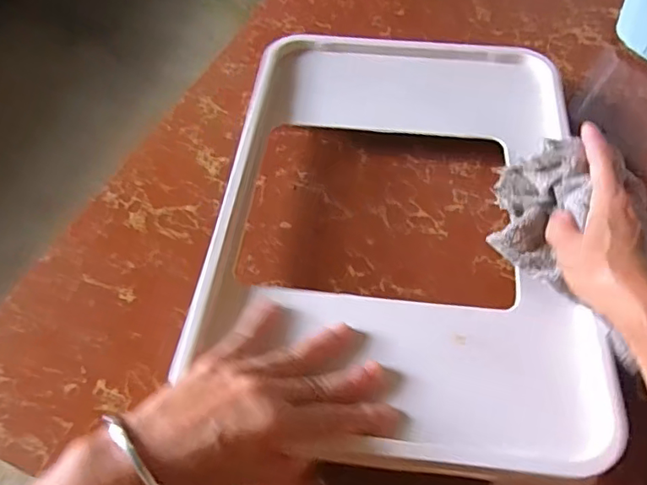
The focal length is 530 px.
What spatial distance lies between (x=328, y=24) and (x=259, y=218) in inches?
11.43

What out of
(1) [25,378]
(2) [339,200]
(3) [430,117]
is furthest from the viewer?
(3) [430,117]

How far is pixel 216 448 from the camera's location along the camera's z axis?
11.02 inches

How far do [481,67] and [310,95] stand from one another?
17.4cm

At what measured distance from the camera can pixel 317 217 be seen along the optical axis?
45.4 cm

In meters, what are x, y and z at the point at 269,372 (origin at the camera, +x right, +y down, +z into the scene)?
(-0.033, 0.079, 0.324)

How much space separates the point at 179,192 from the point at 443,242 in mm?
238

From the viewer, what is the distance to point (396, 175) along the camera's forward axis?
48.2 centimetres

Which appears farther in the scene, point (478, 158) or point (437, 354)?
point (478, 158)

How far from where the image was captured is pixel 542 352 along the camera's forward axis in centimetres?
35.2

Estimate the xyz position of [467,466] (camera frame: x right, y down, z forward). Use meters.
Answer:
(0.087, 0.136, 0.320)

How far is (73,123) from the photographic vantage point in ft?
5.42

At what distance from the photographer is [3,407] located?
379 mm

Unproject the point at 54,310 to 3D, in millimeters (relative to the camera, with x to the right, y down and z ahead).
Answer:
(-208, 53, 418)

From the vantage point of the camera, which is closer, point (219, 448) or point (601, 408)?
point (219, 448)

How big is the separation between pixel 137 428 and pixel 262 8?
510 millimetres

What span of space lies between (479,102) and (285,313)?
296 millimetres

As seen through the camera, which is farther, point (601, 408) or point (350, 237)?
point (350, 237)

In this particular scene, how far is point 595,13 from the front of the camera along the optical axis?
1.995 feet

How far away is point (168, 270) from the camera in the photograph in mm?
435

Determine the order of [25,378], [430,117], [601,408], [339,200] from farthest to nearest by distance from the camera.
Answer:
[430,117]
[339,200]
[25,378]
[601,408]

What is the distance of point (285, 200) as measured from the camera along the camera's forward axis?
46.9 cm

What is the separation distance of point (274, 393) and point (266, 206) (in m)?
0.20
